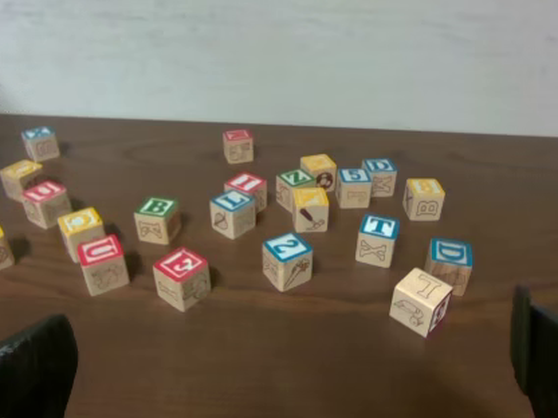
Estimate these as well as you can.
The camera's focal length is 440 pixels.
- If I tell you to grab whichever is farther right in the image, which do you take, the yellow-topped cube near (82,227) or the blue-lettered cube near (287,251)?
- the blue-lettered cube
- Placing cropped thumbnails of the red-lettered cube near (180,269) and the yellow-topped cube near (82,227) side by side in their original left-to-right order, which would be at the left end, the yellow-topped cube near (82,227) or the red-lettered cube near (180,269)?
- the yellow-topped cube
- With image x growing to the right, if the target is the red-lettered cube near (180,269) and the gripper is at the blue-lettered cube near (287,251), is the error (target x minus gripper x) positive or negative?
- negative
